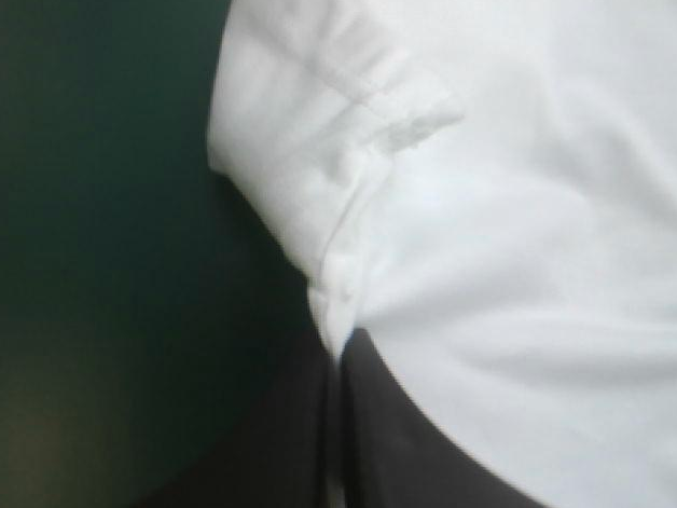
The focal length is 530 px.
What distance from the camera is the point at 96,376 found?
20.5cm

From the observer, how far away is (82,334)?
0.672 feet

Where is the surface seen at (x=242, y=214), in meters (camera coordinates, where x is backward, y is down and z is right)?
(-0.214, -0.016, -0.039)

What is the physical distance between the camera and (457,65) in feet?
0.72

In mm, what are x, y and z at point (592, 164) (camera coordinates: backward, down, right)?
(-228, -38, 108)

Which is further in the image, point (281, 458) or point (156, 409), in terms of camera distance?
point (156, 409)

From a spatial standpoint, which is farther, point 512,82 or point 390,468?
point 512,82

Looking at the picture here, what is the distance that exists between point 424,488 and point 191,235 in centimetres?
16.6

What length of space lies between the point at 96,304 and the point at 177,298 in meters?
0.03

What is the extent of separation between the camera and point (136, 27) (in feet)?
0.69

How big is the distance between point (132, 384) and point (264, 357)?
5.1 centimetres

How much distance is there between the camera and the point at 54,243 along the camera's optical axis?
0.672ft

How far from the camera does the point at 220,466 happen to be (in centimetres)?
6.9

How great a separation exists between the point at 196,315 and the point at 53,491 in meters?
0.08

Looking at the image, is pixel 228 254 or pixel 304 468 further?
pixel 228 254

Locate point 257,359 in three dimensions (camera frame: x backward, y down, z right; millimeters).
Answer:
(-213, 42, -32)

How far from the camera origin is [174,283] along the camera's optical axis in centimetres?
21.0

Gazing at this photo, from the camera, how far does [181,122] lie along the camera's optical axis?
21.3 cm

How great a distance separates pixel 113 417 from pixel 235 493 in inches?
6.45

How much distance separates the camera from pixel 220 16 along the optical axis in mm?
217

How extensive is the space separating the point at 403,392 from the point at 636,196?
18.6cm
